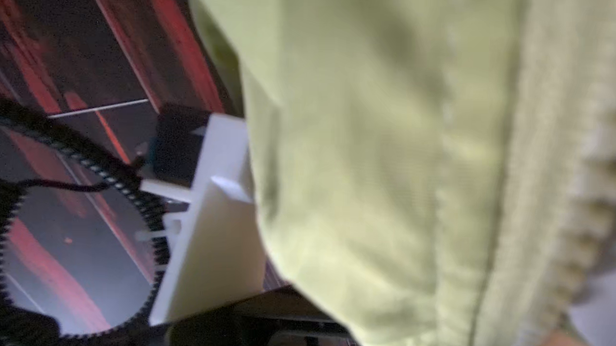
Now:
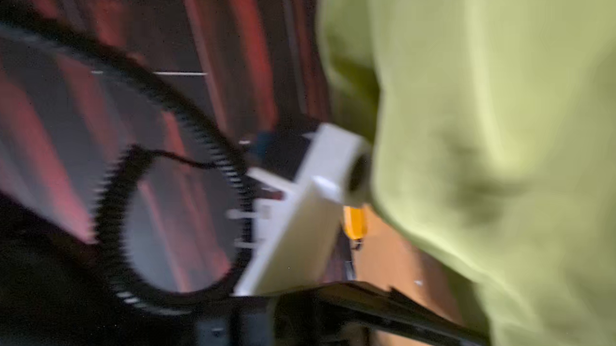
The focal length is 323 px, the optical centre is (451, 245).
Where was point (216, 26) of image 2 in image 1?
[146, 45]
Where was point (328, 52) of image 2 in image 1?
[210, 45]
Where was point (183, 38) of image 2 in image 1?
[115, 65]
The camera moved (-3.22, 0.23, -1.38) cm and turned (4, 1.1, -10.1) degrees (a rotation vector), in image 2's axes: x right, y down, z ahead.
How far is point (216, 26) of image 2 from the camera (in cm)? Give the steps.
Same point in image 1: (146, 45)
Lens distortion: small, but non-square pixels can throw off triangulation
Estimated depth ~ 42.5 cm
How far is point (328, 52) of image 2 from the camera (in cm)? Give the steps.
Same point in image 1: (210, 45)
Lens distortion: small, but non-square pixels can throw off triangulation
Estimated depth ~ 15.3 cm
